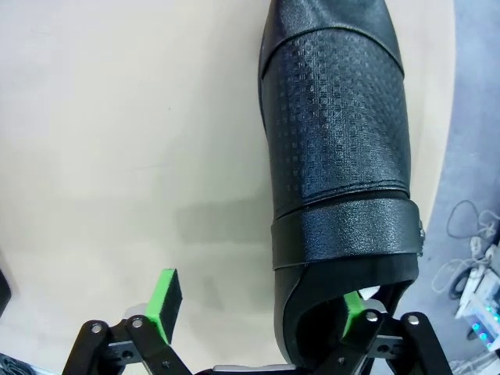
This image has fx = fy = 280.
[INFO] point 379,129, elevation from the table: 60 mm
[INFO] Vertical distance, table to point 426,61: 0 mm
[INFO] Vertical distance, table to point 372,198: 80 mm
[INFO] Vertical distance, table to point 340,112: 56 mm
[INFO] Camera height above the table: 174 mm
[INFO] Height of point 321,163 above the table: 64 mm
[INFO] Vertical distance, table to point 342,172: 70 mm
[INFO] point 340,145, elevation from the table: 63 mm
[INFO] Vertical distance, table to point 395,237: 91 mm
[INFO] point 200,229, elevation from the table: 0 mm
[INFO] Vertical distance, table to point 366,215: 84 mm
